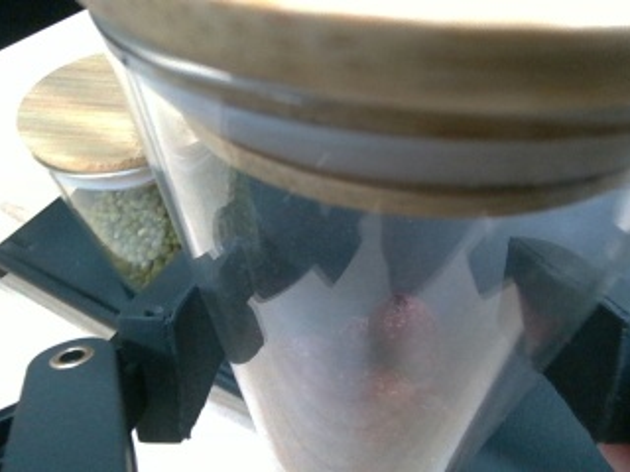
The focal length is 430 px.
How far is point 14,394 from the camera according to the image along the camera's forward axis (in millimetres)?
186

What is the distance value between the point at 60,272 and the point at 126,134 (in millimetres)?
104

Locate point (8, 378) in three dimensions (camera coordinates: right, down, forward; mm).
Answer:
(-131, 62, 190)

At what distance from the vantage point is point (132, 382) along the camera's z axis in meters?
0.069

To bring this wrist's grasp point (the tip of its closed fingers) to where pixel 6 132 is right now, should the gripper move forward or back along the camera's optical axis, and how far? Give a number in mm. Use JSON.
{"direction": "forward", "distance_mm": 193}

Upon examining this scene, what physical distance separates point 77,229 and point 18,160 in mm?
99

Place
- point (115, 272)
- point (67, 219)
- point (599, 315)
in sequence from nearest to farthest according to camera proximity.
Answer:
point (599, 315) < point (115, 272) < point (67, 219)

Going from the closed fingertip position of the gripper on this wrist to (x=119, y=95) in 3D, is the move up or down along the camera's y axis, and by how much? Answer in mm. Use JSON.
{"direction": "up", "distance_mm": 57}

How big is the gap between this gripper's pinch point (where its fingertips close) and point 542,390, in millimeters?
111

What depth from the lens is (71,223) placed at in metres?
0.232

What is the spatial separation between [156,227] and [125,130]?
0.038 metres

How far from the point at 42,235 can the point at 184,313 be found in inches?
7.64

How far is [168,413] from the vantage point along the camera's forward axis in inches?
2.90

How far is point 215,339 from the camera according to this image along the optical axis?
0.089m

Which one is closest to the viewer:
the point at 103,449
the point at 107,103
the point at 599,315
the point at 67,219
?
the point at 103,449

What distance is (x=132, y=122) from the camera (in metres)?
0.145

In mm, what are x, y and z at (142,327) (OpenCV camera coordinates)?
(-27, 15, 69)

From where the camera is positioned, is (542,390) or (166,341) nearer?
(166,341)

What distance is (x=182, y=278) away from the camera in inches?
3.23

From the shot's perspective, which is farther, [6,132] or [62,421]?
[6,132]

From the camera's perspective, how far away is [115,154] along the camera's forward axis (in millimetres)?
137

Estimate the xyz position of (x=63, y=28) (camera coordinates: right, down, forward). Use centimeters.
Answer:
(-23.1, -19.2, 40.5)

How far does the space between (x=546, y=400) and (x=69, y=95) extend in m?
0.215

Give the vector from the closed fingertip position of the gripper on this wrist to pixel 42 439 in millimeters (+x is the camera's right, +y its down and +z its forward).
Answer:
(-46, 17, -61)

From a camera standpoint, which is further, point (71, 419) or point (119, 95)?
point (119, 95)

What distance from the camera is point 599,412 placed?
0.069 meters

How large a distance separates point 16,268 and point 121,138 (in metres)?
0.117
